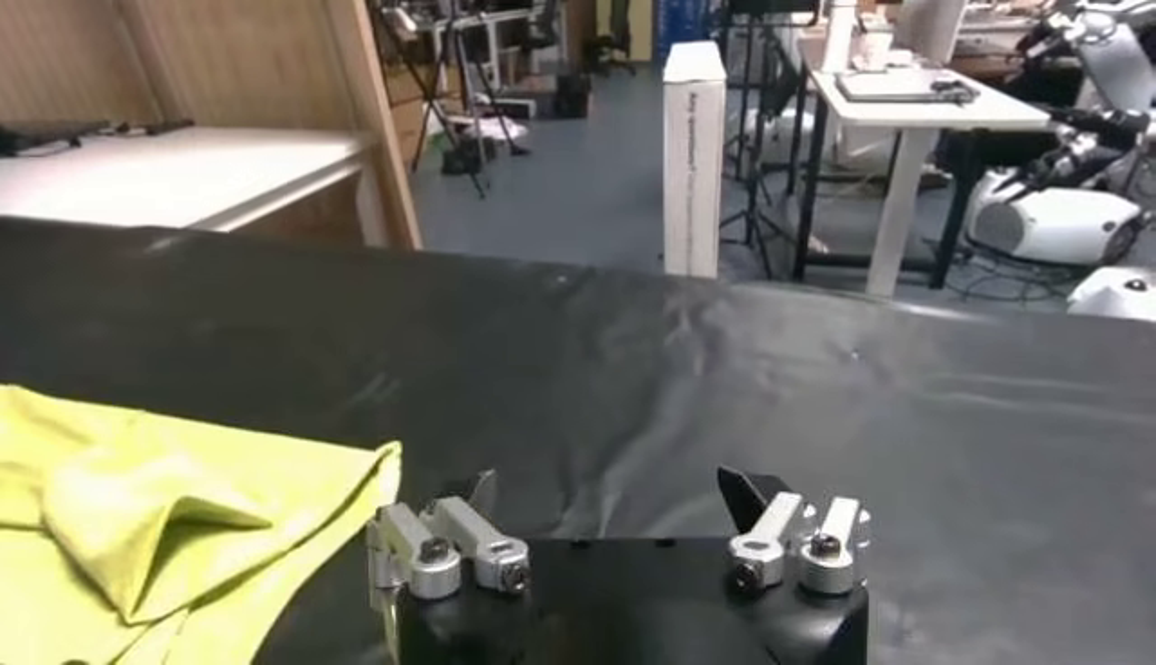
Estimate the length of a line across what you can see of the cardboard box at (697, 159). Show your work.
Real size ≈ 10.9 cm
Edge pixels: (665, 159), (721, 159)
Apparent size = 721 - 665 = 56 px
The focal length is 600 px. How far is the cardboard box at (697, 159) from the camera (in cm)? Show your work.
Distance from the camera = focal length × real size / apparent size = 600 × 10.9 / 56 = 116.8 cm
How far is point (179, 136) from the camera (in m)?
1.399
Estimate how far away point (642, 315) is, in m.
0.553
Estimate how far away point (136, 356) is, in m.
0.536
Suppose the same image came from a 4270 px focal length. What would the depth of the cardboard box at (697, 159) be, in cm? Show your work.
Distance from the camera = focal length × real size / apparent size = 4270 × 10.9 / 56 = 831.1 cm
